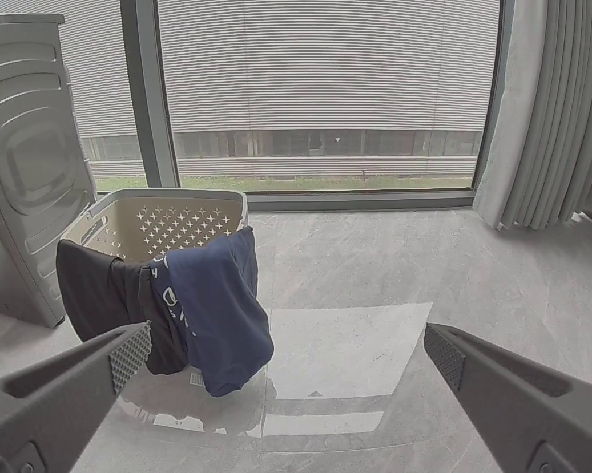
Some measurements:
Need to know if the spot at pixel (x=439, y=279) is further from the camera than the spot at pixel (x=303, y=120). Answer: No
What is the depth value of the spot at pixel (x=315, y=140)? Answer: About 1197 mm
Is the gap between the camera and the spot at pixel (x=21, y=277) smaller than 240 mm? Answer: No
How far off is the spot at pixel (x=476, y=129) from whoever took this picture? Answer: About 1190 mm
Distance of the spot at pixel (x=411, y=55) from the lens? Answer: About 994 mm
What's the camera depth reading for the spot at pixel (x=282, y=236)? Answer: About 1140 mm
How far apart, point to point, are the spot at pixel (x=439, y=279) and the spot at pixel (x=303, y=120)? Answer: About 783 mm
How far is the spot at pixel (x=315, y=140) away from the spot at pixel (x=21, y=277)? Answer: About 1121 mm
